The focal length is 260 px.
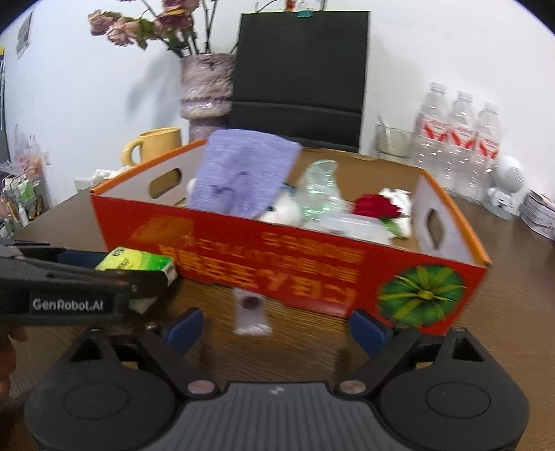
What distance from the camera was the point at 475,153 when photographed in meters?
0.379

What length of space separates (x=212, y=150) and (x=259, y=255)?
0.122 m

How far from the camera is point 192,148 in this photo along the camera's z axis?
0.339 m

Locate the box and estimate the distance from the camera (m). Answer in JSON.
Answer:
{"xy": [278, 257], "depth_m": 0.163}

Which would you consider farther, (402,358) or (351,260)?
(351,260)

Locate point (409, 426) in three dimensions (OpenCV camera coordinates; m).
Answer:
(0.027, 0.036, 0.039)

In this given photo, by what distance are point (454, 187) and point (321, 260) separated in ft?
1.573

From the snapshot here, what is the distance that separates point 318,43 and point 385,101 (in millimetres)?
195

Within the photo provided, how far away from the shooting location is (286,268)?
167 mm

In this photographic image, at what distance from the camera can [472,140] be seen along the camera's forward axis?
1.211 ft

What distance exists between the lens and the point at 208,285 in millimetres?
206

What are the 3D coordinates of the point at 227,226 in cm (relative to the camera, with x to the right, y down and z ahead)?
(-3.2, -1.5, 16.0)

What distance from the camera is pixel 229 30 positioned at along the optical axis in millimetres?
448

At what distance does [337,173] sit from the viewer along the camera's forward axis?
1.123ft

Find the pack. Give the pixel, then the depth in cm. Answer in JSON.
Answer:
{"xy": [139, 262], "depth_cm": 18.2}

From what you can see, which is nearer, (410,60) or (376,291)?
(376,291)

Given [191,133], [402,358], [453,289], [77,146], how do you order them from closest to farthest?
[402,358]
[453,289]
[191,133]
[77,146]

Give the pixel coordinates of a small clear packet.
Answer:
[250,312]

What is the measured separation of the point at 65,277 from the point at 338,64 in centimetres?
46.2

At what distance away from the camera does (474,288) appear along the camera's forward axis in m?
0.132
